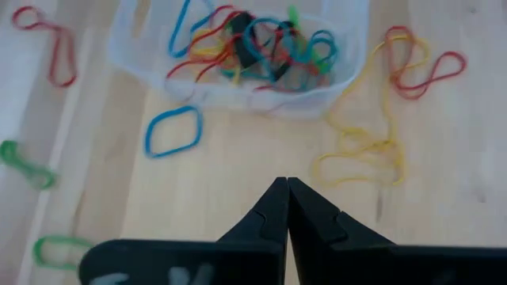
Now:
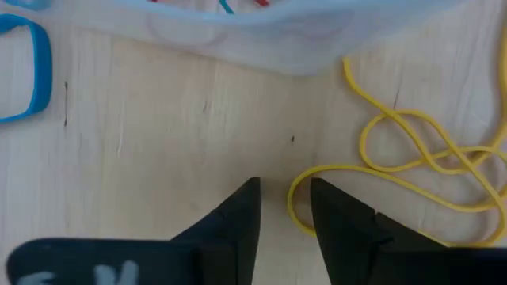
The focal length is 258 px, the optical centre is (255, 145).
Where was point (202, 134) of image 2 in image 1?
[271, 146]
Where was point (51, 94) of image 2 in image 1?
[202, 136]
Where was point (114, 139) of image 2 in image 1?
[232, 152]
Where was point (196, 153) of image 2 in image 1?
[269, 154]
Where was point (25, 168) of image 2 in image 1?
[188, 170]
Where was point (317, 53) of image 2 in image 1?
[315, 111]
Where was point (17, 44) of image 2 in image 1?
[190, 117]
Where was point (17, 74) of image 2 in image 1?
[188, 129]
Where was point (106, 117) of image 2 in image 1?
[228, 143]
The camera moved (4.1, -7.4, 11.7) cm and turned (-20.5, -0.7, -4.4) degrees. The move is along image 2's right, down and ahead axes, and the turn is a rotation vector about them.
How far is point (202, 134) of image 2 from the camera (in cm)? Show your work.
In image 1: (271, 146)
Lens distortion: small
With the camera's turn undone = (271, 146) rotated by (20.5, 0.7, 4.4) degrees = (279, 51)
Shift in y = 51 - 134 = -83 px
Pixels from centre = 51 - 145 = -94 px
Depth = (focal length × move down - pixels from centre × move ahead) / shift = (258 × (-7.4) - (-94) × 11.7) / (-83) = (-1909.2 - (-1099.8)) / (-83) = -809.4 / (-83) = 9.8 cm
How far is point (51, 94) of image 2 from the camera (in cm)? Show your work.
In image 1: (202, 136)
Lens distortion: small
With the camera's turn undone = (202, 136) rotated by (20.5, 0.7, 4.4) degrees = (206, 34)
Shift in x = 206 - 51 = 155 px
Pixels from centre = 206 - 255 = -49 px
Depth = (focal length × move right - pixels from centre × move ahead) / shift = (258 × 4.1 - (-49) × 11.7) / 155 = (1057.8 - (-573.3)) / 155 = 1631.1 / 155 = 10.5 cm
